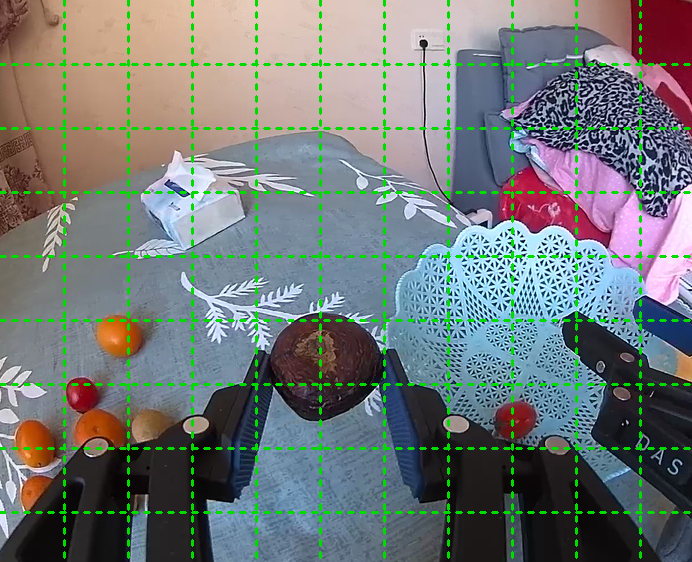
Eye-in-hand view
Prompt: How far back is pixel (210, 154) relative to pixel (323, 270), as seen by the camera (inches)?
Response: 7.6 inches.

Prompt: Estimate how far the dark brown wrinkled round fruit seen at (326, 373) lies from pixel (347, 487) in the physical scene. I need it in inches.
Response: 4.9 inches.

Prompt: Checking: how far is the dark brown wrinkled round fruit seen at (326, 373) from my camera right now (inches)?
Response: 4.2 inches.

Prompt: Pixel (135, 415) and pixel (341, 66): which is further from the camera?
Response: Pixel (341, 66).

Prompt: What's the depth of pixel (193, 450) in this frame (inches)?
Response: 2.5 inches.

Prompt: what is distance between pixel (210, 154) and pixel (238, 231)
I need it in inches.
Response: 9.3 inches.

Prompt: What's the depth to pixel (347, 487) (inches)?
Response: 7.2 inches.

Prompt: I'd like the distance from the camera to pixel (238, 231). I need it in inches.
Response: 15.3 inches.

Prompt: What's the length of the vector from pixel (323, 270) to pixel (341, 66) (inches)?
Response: 43.2 inches.

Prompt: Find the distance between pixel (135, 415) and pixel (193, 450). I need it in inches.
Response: 7.2 inches.

